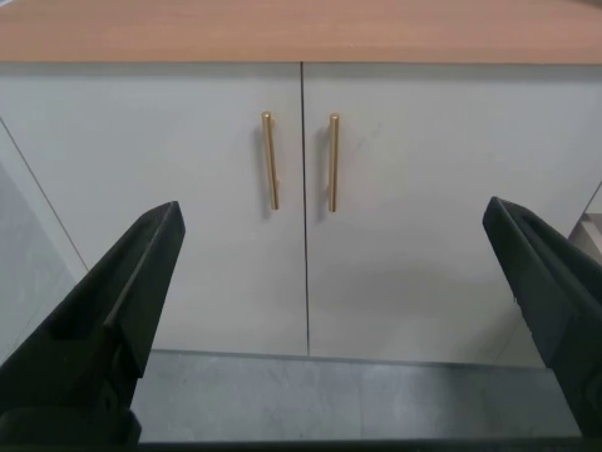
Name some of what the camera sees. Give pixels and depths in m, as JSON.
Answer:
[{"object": "cabinet doors", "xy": [409, 215], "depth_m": 0.590}]

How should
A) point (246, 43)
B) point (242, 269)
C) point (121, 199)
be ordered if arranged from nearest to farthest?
point (246, 43)
point (121, 199)
point (242, 269)

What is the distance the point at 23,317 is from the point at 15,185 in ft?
0.663

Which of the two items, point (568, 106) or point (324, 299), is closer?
point (568, 106)

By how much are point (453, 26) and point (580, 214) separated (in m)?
0.323

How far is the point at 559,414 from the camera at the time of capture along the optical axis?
87.4cm

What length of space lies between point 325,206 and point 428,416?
0.586m

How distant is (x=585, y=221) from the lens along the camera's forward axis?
1.968ft

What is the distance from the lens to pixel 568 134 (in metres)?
0.490

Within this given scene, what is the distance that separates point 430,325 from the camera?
77.7 cm

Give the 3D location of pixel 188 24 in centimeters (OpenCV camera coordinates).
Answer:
(-13.3, -23.7, 47.7)

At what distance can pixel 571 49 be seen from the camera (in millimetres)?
419

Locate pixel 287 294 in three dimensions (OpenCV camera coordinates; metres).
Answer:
(-0.026, 0.124, 0.730)

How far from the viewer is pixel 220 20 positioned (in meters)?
0.487

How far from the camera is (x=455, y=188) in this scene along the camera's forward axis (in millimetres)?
553

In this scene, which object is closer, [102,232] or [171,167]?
[171,167]

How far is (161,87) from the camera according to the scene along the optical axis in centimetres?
47.4

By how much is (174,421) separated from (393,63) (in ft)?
2.720
